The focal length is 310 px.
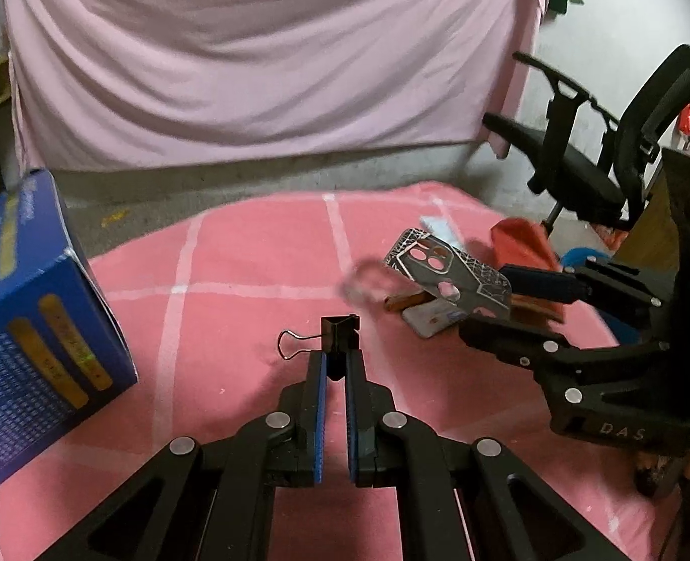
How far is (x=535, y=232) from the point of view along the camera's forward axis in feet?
0.653

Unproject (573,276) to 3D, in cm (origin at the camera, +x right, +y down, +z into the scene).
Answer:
(13.7, -0.2, 14.8)

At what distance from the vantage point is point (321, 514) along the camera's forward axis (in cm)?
8.8

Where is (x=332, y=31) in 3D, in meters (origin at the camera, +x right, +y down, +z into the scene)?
(-0.027, -0.691, 0.653)

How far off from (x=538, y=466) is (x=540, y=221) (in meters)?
1.554

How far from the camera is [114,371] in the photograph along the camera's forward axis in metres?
0.095

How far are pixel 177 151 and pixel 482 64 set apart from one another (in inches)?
40.98

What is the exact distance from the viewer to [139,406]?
101mm

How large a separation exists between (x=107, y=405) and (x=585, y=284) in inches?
10.03

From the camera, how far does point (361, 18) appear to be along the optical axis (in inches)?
25.07

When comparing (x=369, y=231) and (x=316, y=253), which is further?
(x=369, y=231)

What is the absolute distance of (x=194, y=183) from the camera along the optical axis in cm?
93.9

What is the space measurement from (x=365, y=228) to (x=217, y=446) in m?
0.185

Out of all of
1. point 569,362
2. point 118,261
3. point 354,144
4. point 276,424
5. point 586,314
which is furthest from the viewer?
point 354,144

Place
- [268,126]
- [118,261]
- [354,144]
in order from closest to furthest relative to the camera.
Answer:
[118,261]
[268,126]
[354,144]

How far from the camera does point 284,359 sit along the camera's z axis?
137 mm

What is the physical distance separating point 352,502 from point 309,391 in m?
0.051

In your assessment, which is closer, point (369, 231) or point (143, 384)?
point (143, 384)

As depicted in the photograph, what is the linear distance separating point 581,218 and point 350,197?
0.767 m

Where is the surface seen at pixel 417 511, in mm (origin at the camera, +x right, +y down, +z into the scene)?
(15, 45, 47)

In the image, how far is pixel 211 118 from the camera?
0.729m

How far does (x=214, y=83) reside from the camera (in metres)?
0.664

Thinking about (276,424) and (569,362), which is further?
(569,362)
